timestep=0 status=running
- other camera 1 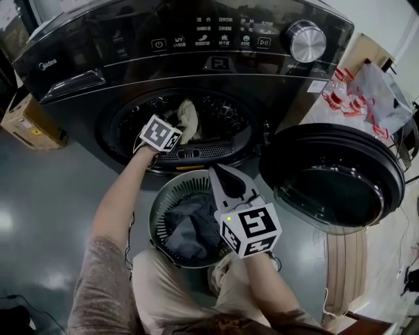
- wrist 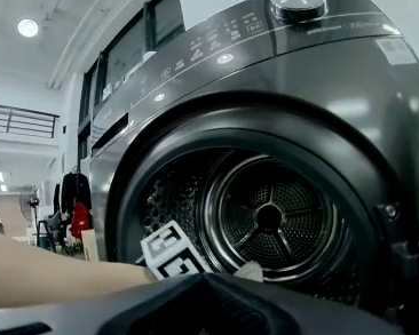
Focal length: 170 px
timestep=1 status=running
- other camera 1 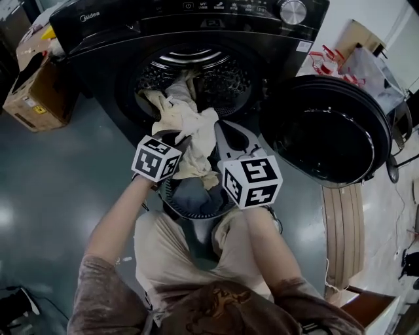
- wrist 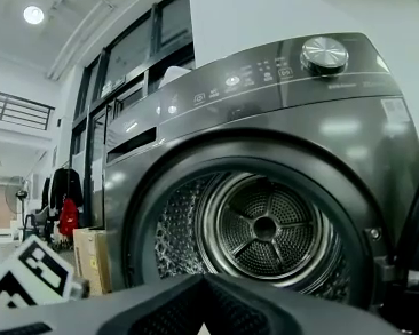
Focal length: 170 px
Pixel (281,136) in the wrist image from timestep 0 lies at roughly 16.9 cm from the camera.
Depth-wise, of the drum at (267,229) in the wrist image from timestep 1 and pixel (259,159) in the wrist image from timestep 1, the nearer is pixel (259,159) in the wrist image from timestep 1.
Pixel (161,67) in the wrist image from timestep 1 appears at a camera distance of 227.1 cm.
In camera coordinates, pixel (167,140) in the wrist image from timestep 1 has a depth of 28.9 cm.
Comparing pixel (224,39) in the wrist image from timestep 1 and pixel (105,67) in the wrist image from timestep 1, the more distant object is pixel (105,67) in the wrist image from timestep 1.
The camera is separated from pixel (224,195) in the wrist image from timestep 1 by 73.9 cm.
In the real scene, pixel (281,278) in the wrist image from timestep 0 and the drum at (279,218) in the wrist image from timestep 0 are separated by 22.0 cm, point to point.
